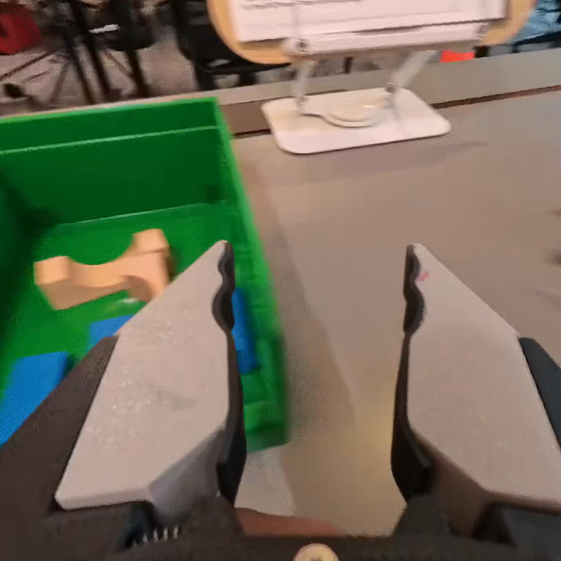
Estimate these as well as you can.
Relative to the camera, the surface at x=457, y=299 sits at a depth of 9.9 cm.
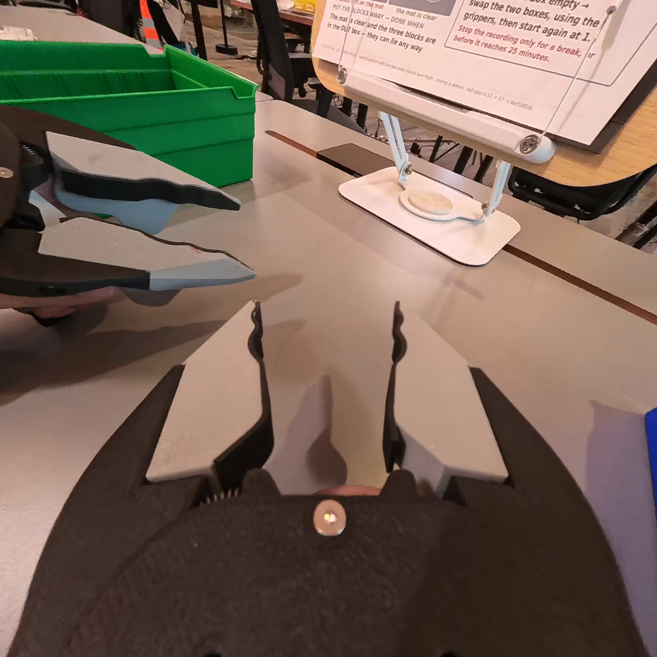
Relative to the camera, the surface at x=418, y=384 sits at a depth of 8.4 cm.
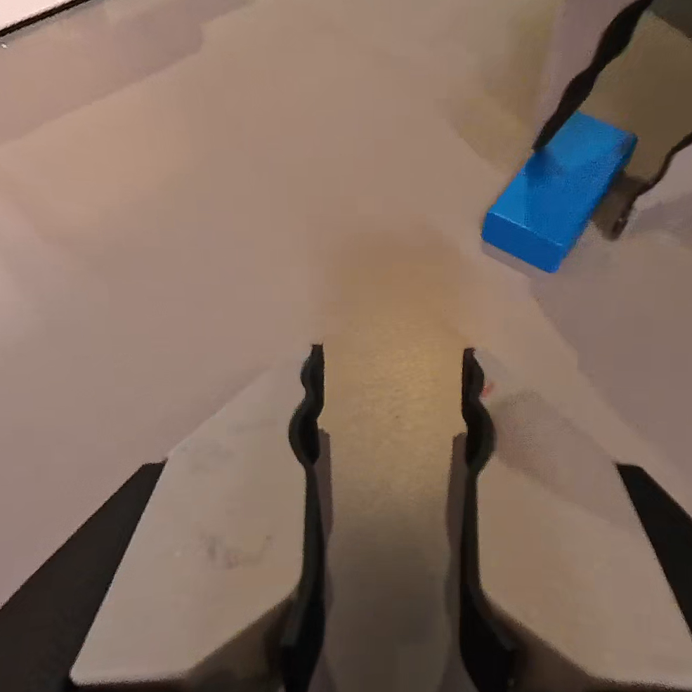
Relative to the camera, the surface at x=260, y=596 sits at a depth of 7.0 cm.
